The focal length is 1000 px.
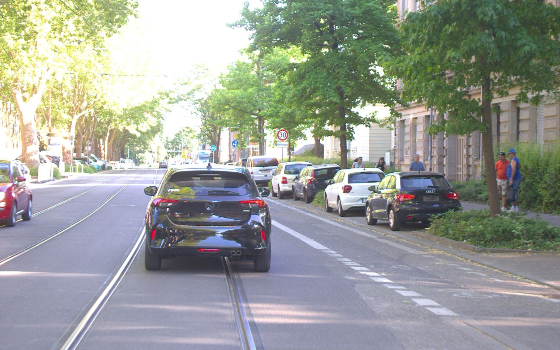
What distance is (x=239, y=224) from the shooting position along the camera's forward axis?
12653 millimetres

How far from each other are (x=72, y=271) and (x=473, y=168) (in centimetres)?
2820

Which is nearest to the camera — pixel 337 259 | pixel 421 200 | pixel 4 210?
pixel 337 259

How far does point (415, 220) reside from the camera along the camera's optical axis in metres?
23.8

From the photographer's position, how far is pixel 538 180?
28596 mm

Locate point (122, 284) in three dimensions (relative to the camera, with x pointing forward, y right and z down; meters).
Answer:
(12.11, -1.89, 1.36)

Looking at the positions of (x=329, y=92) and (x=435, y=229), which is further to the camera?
(x=329, y=92)

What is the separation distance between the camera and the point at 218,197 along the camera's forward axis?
12730 mm

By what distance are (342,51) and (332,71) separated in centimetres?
84

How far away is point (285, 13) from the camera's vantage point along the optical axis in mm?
35620

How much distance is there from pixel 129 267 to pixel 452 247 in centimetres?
762

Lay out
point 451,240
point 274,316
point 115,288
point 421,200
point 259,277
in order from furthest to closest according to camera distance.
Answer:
point 421,200
point 451,240
point 259,277
point 115,288
point 274,316

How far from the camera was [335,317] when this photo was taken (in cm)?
985

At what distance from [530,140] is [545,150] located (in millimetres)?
1554

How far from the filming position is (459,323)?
9750mm

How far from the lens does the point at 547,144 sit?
108 ft

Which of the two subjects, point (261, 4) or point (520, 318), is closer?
point (520, 318)

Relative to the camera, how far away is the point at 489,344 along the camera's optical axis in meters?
8.73

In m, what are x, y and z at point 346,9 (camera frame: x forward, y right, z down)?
(32.94, 2.24, -5.29)

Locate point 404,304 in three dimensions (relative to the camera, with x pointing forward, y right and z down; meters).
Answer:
(10.94, 1.39, 1.44)

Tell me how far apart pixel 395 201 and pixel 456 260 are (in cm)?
730

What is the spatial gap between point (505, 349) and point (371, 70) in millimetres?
24845

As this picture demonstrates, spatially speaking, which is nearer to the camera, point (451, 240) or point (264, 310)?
point (264, 310)
